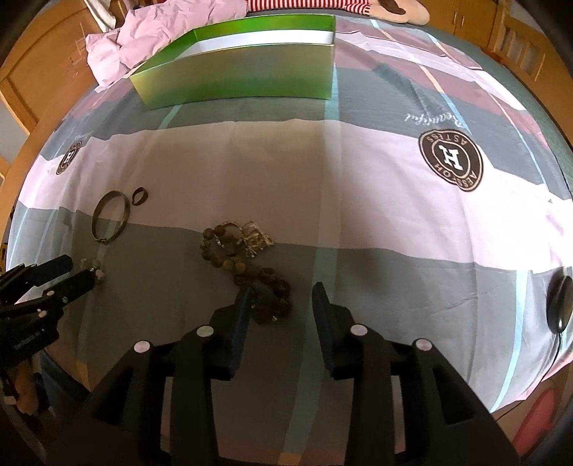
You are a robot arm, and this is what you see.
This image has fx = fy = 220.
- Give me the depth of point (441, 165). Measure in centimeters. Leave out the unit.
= 17.0
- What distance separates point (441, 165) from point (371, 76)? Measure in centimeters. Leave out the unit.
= 17.5
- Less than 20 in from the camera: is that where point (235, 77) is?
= yes
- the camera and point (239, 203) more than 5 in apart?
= yes
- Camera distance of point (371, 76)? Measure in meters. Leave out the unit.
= 0.240
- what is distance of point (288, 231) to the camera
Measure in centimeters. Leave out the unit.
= 15.7
